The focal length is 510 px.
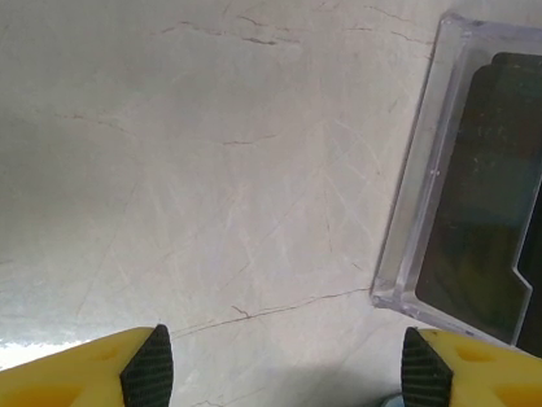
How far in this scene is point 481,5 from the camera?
178mm

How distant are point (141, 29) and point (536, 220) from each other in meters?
0.128

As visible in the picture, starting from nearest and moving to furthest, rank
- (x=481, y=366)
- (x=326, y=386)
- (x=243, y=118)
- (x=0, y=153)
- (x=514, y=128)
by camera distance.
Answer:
1. (x=481, y=366)
2. (x=0, y=153)
3. (x=243, y=118)
4. (x=514, y=128)
5. (x=326, y=386)

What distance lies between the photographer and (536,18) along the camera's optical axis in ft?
0.659

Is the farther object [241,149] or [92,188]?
[241,149]

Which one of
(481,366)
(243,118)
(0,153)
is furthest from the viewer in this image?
(243,118)

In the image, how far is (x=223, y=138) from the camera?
13.2 centimetres

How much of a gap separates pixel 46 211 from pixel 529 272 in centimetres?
14.0

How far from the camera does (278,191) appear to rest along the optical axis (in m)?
0.148

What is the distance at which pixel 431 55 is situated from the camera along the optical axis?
17.0 centimetres

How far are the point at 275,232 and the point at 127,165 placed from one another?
5.1cm

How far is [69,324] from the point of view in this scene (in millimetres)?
123

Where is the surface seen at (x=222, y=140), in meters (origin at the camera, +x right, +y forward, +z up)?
(-0.013, 0.133, 0.017)

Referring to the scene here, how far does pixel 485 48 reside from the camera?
0.173 m

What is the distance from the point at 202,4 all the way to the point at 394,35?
0.068 metres

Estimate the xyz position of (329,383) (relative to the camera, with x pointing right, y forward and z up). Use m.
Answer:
(0.021, 0.188, -0.064)

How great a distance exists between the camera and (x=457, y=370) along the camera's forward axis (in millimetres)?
73

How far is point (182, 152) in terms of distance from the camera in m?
0.127

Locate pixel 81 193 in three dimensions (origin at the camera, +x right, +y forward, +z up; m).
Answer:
(-0.043, 0.116, 0.002)

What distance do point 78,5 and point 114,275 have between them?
0.206ft

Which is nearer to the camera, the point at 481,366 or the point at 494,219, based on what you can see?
the point at 481,366

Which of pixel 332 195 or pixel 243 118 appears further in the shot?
pixel 332 195

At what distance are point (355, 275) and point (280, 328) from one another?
33 mm
